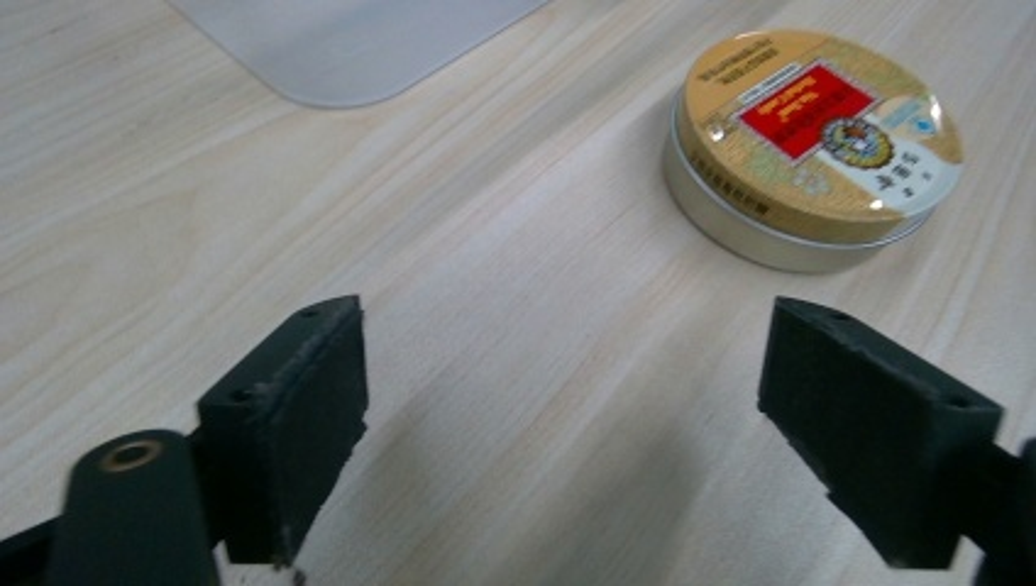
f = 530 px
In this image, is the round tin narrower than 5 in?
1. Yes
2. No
1
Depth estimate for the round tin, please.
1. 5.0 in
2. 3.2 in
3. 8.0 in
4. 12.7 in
1
